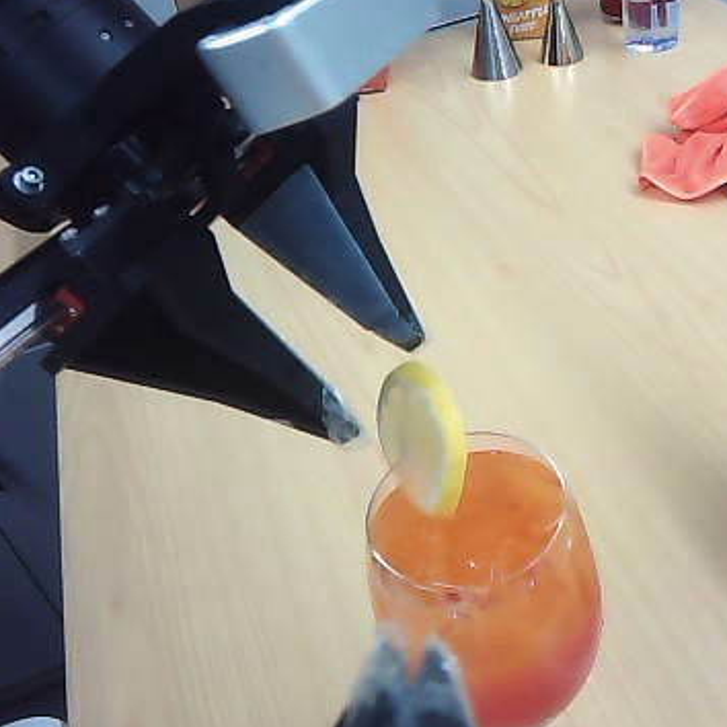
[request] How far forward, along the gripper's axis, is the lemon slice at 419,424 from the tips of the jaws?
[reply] Roughly 17.7 centimeters.
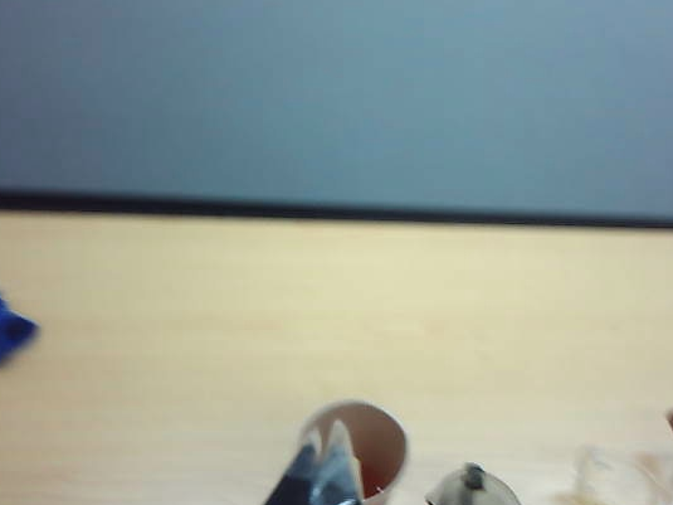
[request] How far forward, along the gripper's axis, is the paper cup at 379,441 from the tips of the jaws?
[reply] Roughly 22.0 centimeters.
